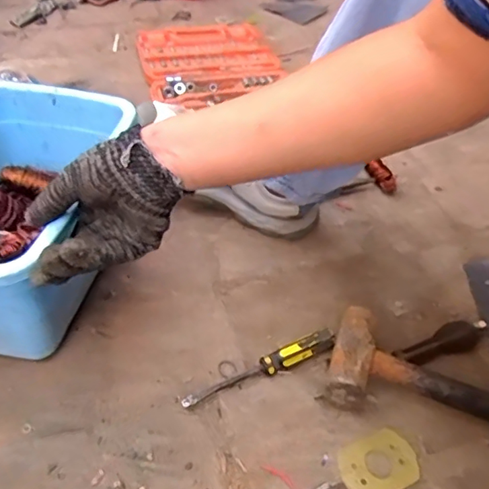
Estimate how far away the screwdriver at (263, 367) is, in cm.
51.4
